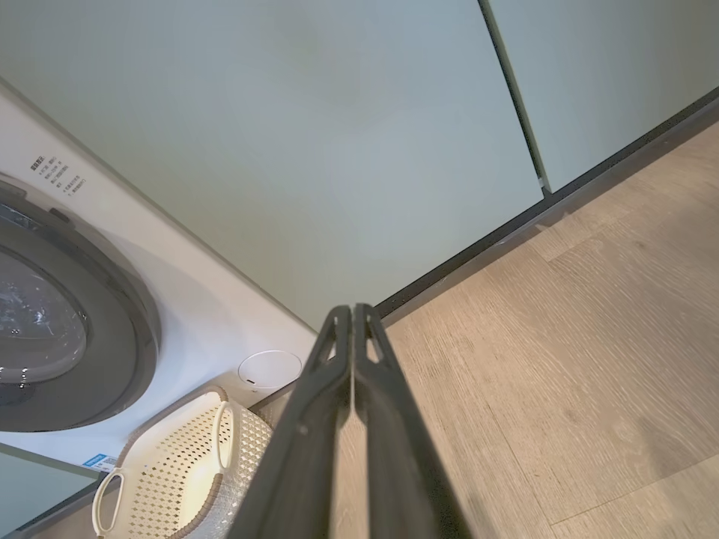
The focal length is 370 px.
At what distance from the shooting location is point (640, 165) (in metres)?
0.571

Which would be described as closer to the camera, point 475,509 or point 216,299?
point 475,509

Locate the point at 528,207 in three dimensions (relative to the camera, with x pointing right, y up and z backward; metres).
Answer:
(0.249, 0.091, -0.543)

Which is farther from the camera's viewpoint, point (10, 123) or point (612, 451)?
point (612, 451)

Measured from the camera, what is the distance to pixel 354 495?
51.8 centimetres

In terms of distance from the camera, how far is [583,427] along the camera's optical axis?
41.0 centimetres

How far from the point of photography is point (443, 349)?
22.48 inches

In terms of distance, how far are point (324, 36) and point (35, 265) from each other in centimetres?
40.1

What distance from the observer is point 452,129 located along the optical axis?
0.440m

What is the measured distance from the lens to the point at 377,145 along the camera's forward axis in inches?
16.94

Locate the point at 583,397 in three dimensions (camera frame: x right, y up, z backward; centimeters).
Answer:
(26.3, -15.0, -42.7)

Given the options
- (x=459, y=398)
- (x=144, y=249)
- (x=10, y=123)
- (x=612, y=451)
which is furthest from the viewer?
(x=459, y=398)

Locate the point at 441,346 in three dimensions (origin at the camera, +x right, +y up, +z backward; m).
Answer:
(0.128, -0.123, -0.577)

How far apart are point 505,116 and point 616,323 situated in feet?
0.961

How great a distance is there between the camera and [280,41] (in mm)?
343

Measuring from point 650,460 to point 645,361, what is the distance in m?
0.107

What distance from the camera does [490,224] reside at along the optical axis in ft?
1.796

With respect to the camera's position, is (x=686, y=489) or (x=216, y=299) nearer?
(x=686, y=489)

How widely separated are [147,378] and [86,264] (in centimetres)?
21.9

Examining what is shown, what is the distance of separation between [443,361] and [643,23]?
49.6 cm

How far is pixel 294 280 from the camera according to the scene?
20.54 inches

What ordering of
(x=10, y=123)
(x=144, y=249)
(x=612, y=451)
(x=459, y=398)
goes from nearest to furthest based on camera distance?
(x=10, y=123)
(x=612, y=451)
(x=144, y=249)
(x=459, y=398)

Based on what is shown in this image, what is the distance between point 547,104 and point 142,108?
45.5cm
